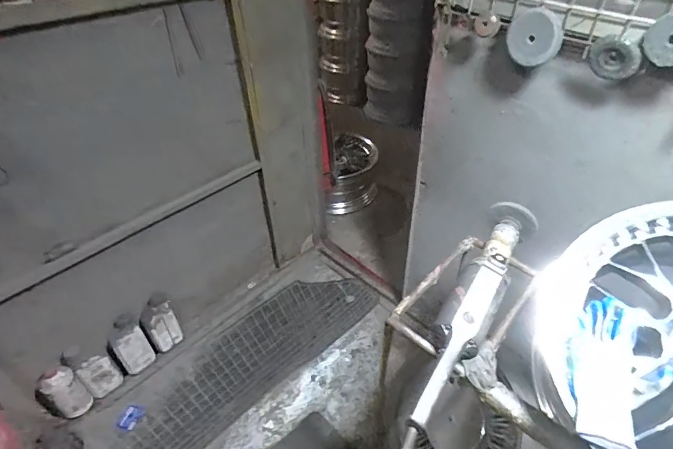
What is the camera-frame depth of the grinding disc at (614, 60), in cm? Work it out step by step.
Opposite edges: (586, 58), (643, 58)
Actual size across the line of sight ≈ 10.7 cm
Size in pixels = 643 − 586 = 57 px
Focal length ≈ 400 px
Depth = focal length × actual size ÷ size in pixels = 400 × 10.7 ÷ 57 = 75.1 cm
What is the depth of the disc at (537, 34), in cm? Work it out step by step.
Opposite edges: (533, 7), (533, 68)
Actual size across the line of sight ≈ 12.4 cm
Size in pixels = 68 − 7 = 61 px
Depth = focal length × actual size ÷ size in pixels = 400 × 12.4 ÷ 61 = 81.3 cm
